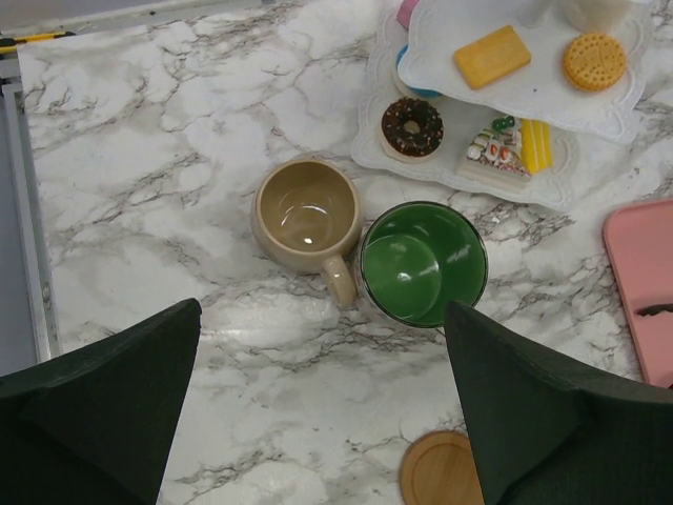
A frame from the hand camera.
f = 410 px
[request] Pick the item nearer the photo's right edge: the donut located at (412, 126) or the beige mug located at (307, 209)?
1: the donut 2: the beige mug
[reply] 1
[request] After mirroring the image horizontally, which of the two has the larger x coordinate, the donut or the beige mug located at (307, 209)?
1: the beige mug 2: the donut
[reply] 1
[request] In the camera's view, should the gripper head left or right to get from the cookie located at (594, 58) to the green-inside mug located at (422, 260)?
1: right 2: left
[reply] 2
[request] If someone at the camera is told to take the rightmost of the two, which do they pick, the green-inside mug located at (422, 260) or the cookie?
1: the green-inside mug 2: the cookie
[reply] 2
